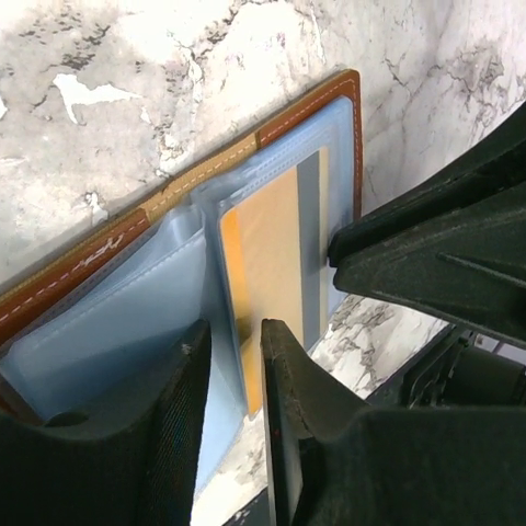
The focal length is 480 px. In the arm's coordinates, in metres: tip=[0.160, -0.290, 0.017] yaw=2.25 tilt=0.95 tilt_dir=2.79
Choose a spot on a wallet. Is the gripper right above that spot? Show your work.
Wallet: pixel (107, 329)
Going straight down, the gripper lands at: (232, 327)
Offset right in the image: about -0.041 m
Offset up in the image: about 0.018 m
Image right, in the arm's axes = (cos(yaw), sin(yaw)) = (cos(2.25), sin(2.25)) = (-0.628, 0.778)
Image up, in the arm's axes = (-sin(yaw), cos(yaw)) = (-0.778, -0.628)
Move = offset right * image right + offset up * image up = -0.041 * (-0.628, 0.778) + 0.018 * (-0.778, -0.628) = (0.012, -0.043) m
Goal = tip + move = (0.160, -0.290) + (0.012, -0.043) = (0.172, -0.333) m
Length of the move = sqrt(0.012^2 + (-0.043)^2) = 0.045 m
Lined up (within 0.02 m)? 0.045 >= 0.02, so no
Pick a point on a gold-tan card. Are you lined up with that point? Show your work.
Gold-tan card: pixel (266, 248)
Going straight down, the gripper lands at: (232, 327)
Offset right in the image: about 0.017 m
Offset up in the image: about 0.021 m
Image right, in the arm's axes = (cos(yaw), sin(yaw)) = (cos(2.25), sin(2.25)) = (-0.628, 0.778)
Image up, in the arm's axes = (-sin(yaw), cos(yaw)) = (-0.778, -0.628)
Move = offset right * image right + offset up * image up = 0.017 * (-0.628, 0.778) + 0.021 * (-0.778, -0.628) = (-0.027, 0.000) m
Goal = tip + move = (0.160, -0.290) + (-0.027, 0.000) = (0.133, -0.290) m
Length of the move = sqrt((-0.027)^2 + 0.000^2) = 0.027 m
Lined up (within 0.02 m)? 0.027 >= 0.02, so no
